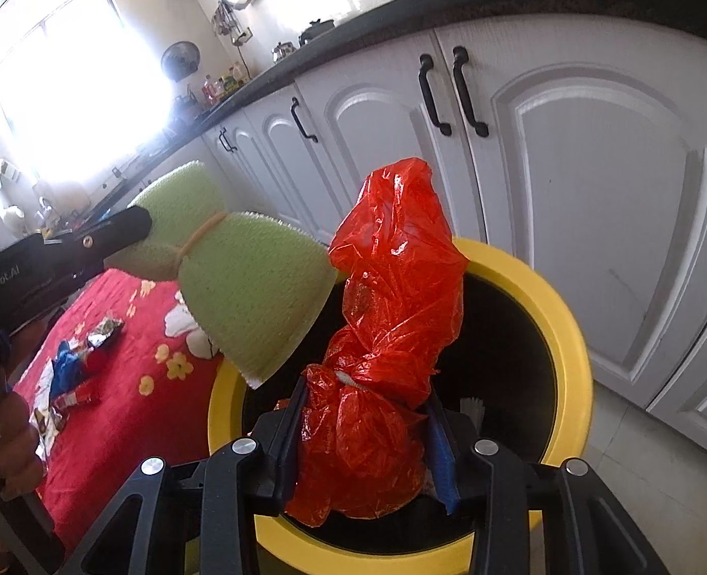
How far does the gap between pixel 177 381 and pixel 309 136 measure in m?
0.632

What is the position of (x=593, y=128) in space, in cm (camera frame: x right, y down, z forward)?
(24.5, -17.2, 22.3)

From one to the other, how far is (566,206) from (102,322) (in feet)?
1.992

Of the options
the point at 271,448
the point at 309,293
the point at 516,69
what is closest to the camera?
the point at 271,448

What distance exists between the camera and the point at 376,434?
0.087 metres

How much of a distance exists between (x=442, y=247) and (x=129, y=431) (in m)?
0.261

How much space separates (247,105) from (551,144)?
0.867 m

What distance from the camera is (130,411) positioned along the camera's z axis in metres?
0.194

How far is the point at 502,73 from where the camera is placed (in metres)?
0.265

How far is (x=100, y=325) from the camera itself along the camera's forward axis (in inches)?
11.90

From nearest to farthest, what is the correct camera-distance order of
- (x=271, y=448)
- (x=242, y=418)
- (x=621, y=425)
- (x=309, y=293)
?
1. (x=271, y=448)
2. (x=309, y=293)
3. (x=242, y=418)
4. (x=621, y=425)

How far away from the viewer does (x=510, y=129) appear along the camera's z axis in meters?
0.316

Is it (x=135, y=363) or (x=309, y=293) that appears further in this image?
(x=135, y=363)

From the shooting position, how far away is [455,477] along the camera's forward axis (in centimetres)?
6.6

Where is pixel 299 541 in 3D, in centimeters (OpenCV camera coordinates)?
(-3.2, 13.9, 12.9)

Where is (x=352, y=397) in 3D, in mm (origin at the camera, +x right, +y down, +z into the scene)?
(0, 33, 92)

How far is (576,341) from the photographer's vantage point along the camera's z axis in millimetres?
155

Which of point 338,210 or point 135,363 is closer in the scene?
point 135,363

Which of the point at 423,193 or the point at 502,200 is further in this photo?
the point at 502,200

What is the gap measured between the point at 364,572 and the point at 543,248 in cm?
44.8

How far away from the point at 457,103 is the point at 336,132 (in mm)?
323

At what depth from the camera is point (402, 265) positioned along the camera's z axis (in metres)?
0.106

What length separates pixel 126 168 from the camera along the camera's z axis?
162.1cm
